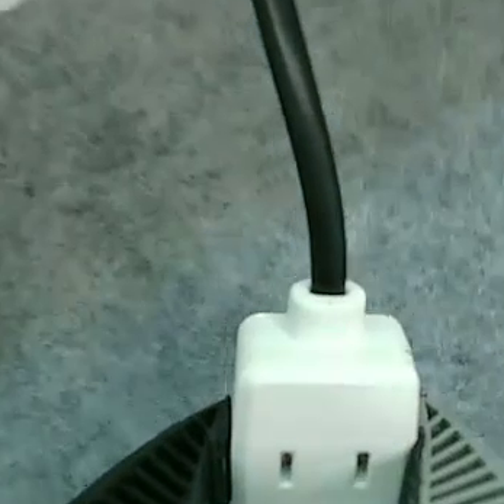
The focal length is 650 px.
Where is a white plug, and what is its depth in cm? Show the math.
Pixel: (326, 397)
Edge pixels: (231, 464), (404, 464)
Size in the image = 404 − 231 = 173 px
Physical size ≈ 2.9 cm
Distance = focal length × physical size ÷ size in the image = 650 × 2.9 ÷ 173 = 10.9 cm
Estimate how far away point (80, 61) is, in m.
0.204
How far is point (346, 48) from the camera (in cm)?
18.1
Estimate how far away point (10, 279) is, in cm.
19.0
